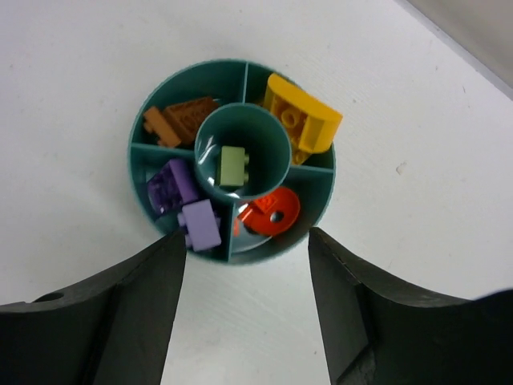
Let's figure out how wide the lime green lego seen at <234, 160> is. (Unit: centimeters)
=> Roughly 2.1cm.
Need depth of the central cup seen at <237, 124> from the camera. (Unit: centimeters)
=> Roughly 23.0cm.
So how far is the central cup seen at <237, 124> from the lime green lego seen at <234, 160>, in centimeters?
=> Roughly 3.6cm.
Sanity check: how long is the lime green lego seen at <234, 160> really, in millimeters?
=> Roughly 32mm.
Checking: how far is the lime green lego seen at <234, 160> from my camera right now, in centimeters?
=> Roughly 25.8cm.
